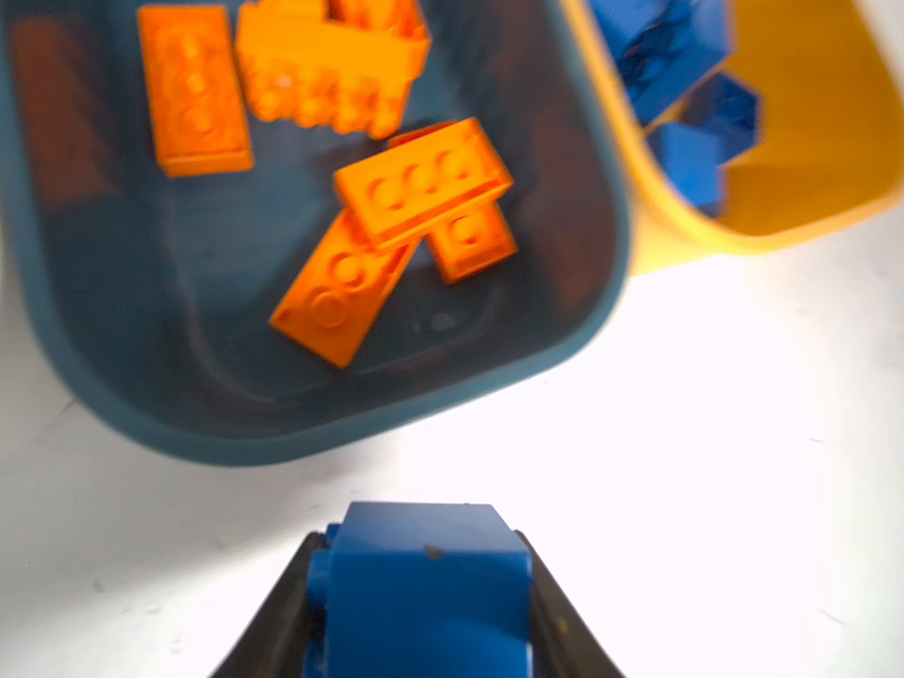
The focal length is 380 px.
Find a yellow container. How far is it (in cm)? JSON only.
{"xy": [828, 170], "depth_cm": 19.2}
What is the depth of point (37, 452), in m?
0.13
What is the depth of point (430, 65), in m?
0.19
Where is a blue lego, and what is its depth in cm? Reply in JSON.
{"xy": [421, 577], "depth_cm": 7.0}
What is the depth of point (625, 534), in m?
0.17
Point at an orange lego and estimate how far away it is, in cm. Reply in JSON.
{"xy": [195, 100], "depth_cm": 15.0}
